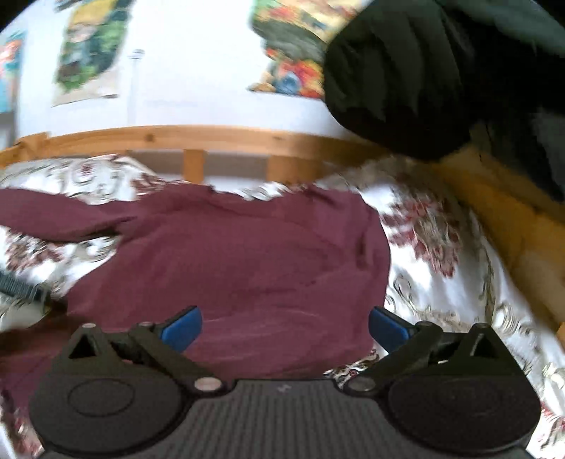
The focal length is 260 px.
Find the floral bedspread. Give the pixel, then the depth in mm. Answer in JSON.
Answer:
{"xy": [441, 282], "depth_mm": 310}

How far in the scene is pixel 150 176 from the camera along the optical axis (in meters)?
0.515

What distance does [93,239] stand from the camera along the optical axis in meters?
0.358

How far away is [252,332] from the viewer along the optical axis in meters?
0.263

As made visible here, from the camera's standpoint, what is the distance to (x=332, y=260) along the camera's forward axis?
1.103 feet

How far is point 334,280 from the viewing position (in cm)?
31.0

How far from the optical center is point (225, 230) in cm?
38.0

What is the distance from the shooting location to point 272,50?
483 mm

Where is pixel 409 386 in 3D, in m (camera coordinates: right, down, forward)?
(0.029, 0.033, 0.050)

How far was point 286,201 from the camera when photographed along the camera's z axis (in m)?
0.459

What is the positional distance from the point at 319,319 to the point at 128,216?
13.32 inches

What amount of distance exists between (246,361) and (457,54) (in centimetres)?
41.5

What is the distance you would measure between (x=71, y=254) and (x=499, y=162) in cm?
69.7

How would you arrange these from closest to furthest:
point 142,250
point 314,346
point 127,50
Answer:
point 314,346, point 142,250, point 127,50

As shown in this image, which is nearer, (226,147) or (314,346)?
(314,346)

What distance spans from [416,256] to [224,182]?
0.425 meters

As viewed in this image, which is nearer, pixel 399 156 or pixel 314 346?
pixel 314 346

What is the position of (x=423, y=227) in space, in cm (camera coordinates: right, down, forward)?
(20.9, -2.8, 35.7)
